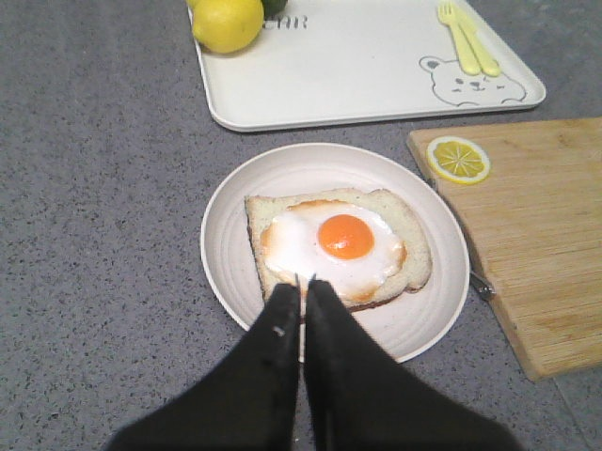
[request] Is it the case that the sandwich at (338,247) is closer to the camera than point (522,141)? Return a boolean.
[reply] true
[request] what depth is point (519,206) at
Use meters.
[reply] 0.402 m
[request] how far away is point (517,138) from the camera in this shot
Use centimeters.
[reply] 46.1 cm
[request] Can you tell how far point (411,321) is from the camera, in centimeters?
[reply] 32.9 cm
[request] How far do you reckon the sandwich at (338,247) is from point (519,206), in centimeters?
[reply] 17.8 cm
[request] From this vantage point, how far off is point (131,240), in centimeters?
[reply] 34.8 cm
